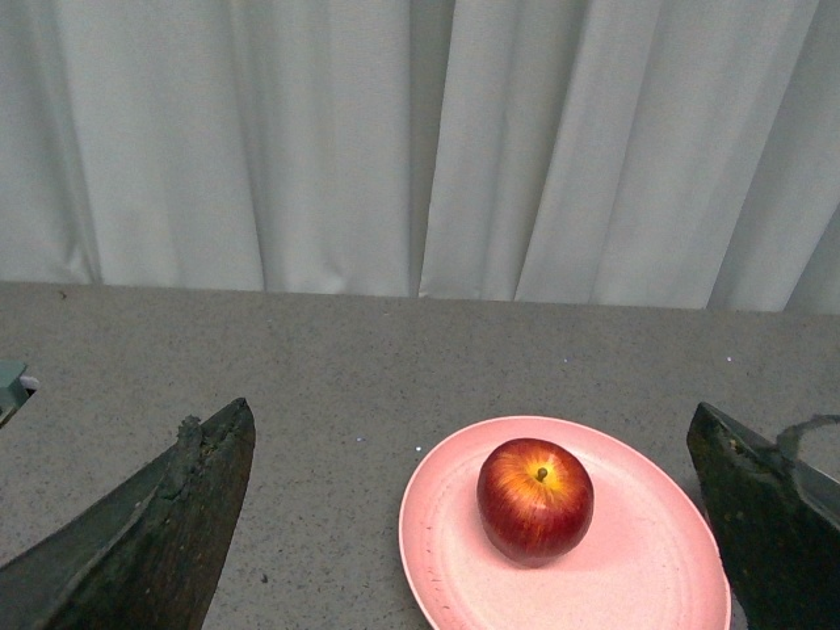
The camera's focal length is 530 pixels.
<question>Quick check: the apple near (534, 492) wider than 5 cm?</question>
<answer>Yes.</answer>
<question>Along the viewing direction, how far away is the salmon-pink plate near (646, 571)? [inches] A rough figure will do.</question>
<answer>Looks like 15 in.</answer>
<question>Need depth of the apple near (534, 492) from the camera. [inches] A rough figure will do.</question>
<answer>Its depth is about 13 in.</answer>
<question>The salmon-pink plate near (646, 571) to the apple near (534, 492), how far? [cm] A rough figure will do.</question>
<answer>11 cm or so.</answer>
